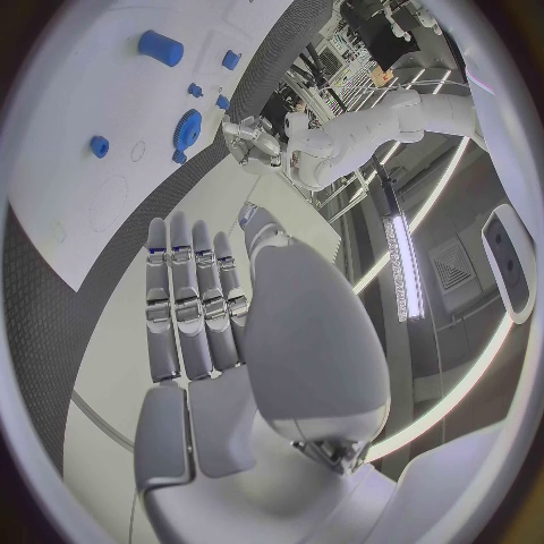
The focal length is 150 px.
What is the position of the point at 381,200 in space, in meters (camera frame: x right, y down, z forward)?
(2.147, -1.097, 2.281)

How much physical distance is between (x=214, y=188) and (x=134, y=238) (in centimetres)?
105.2

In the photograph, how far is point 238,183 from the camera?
127.4cm

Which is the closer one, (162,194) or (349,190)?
(162,194)

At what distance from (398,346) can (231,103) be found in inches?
105.54

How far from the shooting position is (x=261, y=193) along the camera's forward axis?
1.231 metres

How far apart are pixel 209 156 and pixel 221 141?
0.057 meters

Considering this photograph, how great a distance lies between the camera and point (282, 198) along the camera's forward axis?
120.1cm

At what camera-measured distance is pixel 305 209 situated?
123.0cm

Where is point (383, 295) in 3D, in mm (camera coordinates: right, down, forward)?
(1892, 293, 2055)

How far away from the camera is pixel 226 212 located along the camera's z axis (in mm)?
1225

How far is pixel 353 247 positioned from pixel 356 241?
0.365ft

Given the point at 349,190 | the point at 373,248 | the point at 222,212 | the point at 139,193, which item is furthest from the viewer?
the point at 349,190

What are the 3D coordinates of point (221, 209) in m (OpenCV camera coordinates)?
(-0.379, -0.425, 1.197)

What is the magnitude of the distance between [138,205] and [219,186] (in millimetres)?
1104

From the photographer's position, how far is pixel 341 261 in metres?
2.381

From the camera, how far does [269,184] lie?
1214 millimetres

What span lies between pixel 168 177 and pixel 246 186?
1186mm

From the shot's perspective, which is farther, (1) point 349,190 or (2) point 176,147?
(1) point 349,190

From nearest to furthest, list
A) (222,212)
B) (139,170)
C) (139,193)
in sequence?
(139,170), (139,193), (222,212)

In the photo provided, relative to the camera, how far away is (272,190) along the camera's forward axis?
1207 millimetres

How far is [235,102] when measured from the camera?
0.292 meters
